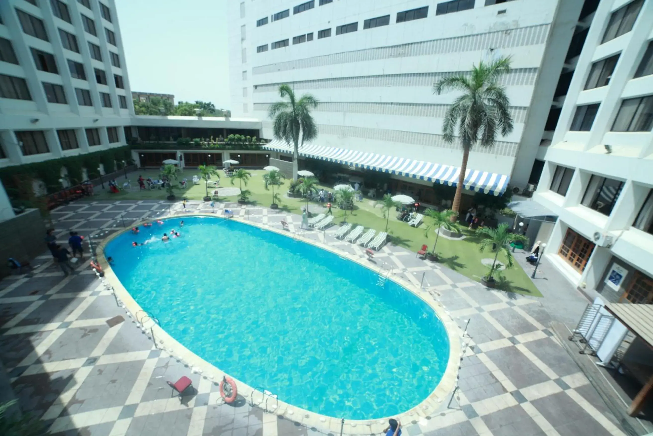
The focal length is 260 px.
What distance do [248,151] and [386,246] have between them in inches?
1277

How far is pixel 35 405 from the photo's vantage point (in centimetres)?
786

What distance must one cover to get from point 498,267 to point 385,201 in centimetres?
891

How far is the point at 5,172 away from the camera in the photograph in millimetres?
21547

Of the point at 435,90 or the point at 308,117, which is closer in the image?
the point at 435,90

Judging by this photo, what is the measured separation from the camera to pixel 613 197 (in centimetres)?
1470

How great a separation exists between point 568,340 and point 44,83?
45.4 metres

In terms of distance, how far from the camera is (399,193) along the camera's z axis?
3114 centimetres

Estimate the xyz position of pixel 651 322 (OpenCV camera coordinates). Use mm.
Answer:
(10478, 3352, 8484)

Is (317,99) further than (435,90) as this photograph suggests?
Yes

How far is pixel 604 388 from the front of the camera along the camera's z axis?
9375 millimetres

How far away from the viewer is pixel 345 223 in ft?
77.0

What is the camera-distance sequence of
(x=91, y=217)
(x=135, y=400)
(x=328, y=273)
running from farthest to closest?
(x=91, y=217)
(x=328, y=273)
(x=135, y=400)

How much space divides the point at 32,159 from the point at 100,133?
11.3 metres

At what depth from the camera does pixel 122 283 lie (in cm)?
1509

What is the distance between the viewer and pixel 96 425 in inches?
297

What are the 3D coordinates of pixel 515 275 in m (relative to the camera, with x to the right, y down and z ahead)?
(11.98, 3.62, 16.72)

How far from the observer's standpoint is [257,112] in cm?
4672

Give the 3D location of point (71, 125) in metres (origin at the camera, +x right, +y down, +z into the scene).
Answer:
(-27.70, -10.03, 28.59)

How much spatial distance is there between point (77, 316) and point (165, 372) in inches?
225

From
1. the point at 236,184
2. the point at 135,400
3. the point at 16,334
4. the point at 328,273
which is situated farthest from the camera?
the point at 236,184

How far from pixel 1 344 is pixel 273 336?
993 cm

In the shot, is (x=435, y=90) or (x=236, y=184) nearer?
(x=435, y=90)
